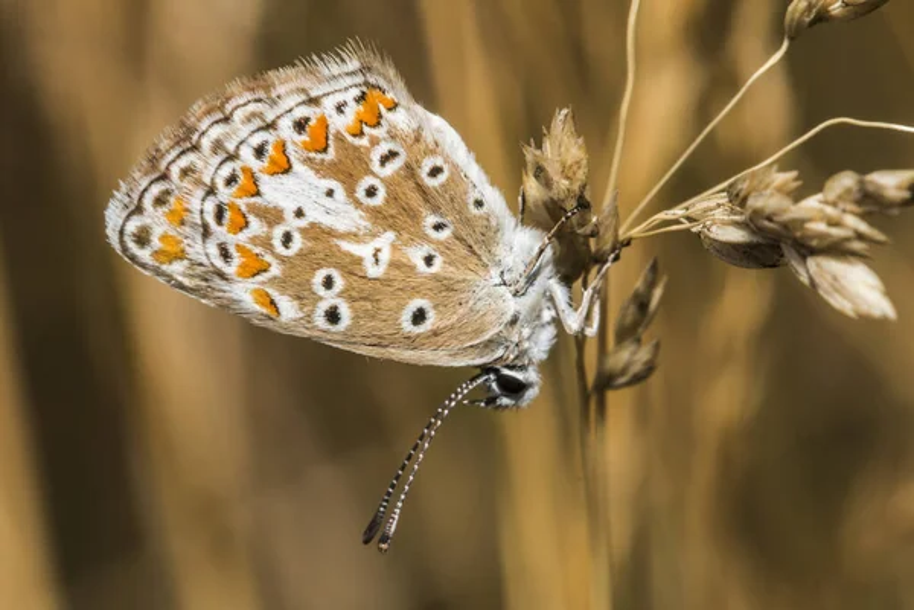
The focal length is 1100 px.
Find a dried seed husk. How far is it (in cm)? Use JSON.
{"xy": [559, 192], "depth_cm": 3.3}
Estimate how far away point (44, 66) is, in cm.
4.8
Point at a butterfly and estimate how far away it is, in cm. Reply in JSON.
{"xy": [348, 231], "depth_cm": 3.9}
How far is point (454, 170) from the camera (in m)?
0.04
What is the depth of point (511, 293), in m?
0.04
